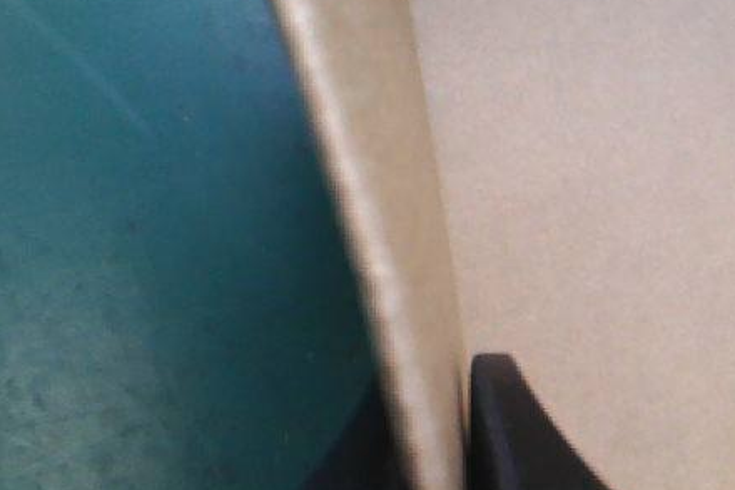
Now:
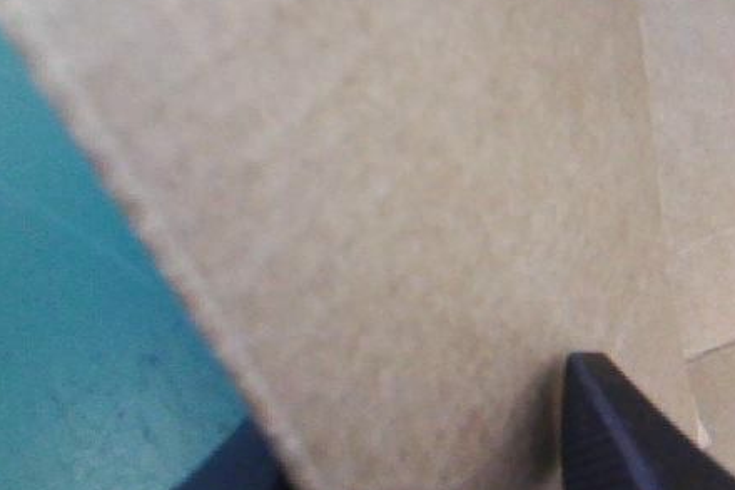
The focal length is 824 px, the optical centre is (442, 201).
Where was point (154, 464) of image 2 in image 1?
[112, 355]
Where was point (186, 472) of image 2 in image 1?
[151, 371]
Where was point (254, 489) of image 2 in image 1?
on the gripper
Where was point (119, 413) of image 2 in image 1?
[76, 285]
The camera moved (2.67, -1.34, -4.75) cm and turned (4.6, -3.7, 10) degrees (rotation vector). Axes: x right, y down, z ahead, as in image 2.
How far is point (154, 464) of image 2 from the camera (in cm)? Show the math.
In image 1: (112, 355)
Lens distortion: small
Corrected for the turn = (112, 355) rotated by (-4.6, 3.7, -10) degrees = (203, 471)
Shift in x = 203 - 154 = 49 px
Pixels from centre = 203 - 442 = -239 px
Depth = (focal length * move right - pixels from centre * move ahead) / shift = (824 * 2.67 - (-239) * (-4.75)) / 49 = (2200.08 - 1135.25) / 49 = 1064.83 / 49 = 21.7 cm
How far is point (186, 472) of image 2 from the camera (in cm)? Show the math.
In image 1: (151, 371)
Lens distortion: small
Corrected for the turn = (151, 371) rotated by (-4.6, 3.7, -10) degrees = (243, 481)
Shift in x = 243 - 186 = 57 px
Pixels from centre = 243 - 442 = -199 px
Depth = (focal length * move right - pixels from centre * move ahead) / shift = (824 * 2.67 - (-199) * (-4.75)) / 57 = (2200.08 - 945.25) / 57 = 1254.83 / 57 = 22.0 cm
